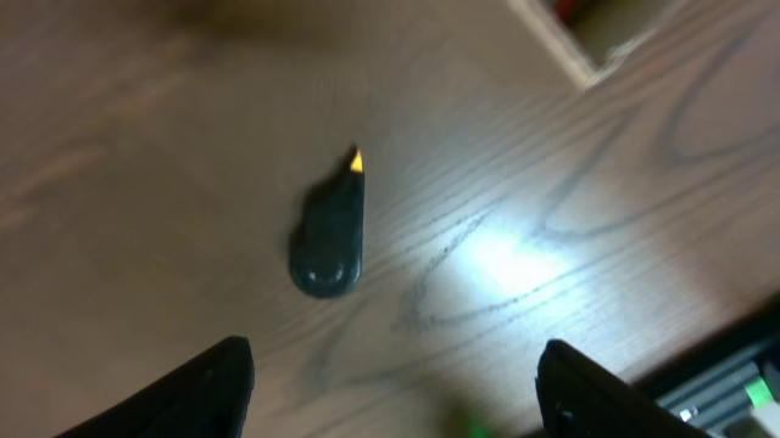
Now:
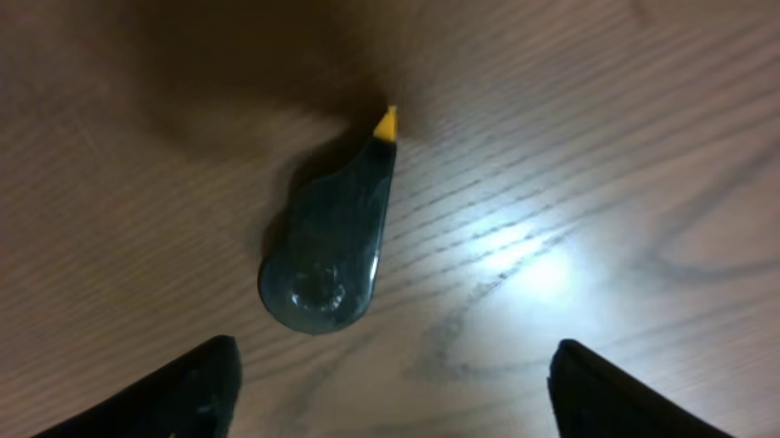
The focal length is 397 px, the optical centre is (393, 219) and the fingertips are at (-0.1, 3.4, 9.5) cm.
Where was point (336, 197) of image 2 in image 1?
[332, 210]
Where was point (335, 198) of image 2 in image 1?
[331, 211]
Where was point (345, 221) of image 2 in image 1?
[339, 225]
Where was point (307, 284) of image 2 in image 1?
[319, 267]
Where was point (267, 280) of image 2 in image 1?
[295, 268]
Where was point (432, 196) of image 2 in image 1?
[392, 202]
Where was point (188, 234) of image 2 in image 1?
[238, 242]
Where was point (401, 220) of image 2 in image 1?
[374, 221]
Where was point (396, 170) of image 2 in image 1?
[366, 190]
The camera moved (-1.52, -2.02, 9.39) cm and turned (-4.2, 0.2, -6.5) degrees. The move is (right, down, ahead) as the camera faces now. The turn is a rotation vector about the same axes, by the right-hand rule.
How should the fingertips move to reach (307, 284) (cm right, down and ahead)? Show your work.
Match in image 1: (319, 267)
Lens distortion: small
With the camera's turn undone = (319, 267) rotated by (4.2, -0.2, 6.5) degrees = (315, 229)
Shift in y = 229 − 284 = -55 px
Pixels from centre = 229 − 219 = 10 px
Depth = (focal length × move down − pixels from centre × move ahead) ÷ shift = (397 × (-2.02) − 10 × 9.39) ÷ (-55) = (-801.94 − 93.9) ÷ (-55) = -895.84 ÷ (-55) = 16.3 cm
Right of the camera = (x − centre x) × depth ÷ focal length = (307 − 393) × 16.3 ÷ 397 = -3.5 cm
Down from the camera = (y − centre y) × depth ÷ focal length = (284 − 219) × 16.3 ÷ 397 = 2.7 cm
Offset = (right, down, depth) − fingertips = (-3.5, 2.7, 16.3) − (-0.1, 3.4, 9.5) = (-3.4, -0.7, 6.8) cm
Between the fingers? no
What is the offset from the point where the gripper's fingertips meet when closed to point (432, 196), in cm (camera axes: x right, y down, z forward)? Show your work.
Match in image 1: (392, 202)
Lens distortion: small
With the camera's turn undone = (392, 202) rotated by (4.2, -0.2, 6.5) degrees = (394, 173)
Shift in x = 394 − 432 = -38 px
Pixels from centre = 394 − 393 = 1 px
Depth = (focal length × move right − pixels from centre × move ahead) ÷ shift = (397 × (-1.52) − 1 × 9.39) ÷ (-38) = (-603.44 − 9.39) ÷ (-38) = -612.83 ÷ (-38) = 16.1 cm
Right of the camera = (x − centre x) × depth ÷ focal length = (432 − 393) × 16.1 ÷ 397 = 1.6 cm
Down from the camera = (y − centre y) × depth ÷ focal length = (196 − 219) × 16.1 ÷ 397 = -0.9 cm
Offset = (right, down, depth) − fingertips = (1.6, -0.9, 16.1) − (-0.1, 3.4, 9.5) = (1.7, -4.3, 6.6) cm
Between the fingers? no
